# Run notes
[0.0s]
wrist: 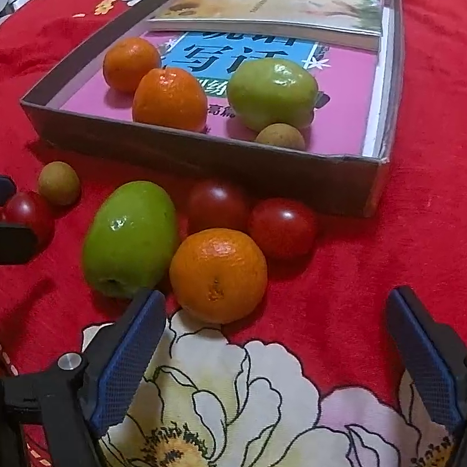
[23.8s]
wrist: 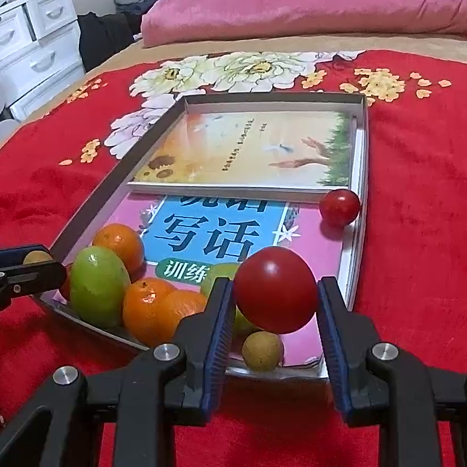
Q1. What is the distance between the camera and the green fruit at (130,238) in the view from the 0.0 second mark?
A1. ~12 cm.

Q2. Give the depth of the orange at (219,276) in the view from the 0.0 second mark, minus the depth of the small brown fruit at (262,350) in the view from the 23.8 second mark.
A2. -4 cm.

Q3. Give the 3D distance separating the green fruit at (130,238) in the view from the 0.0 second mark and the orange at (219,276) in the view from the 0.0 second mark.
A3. ~4 cm.

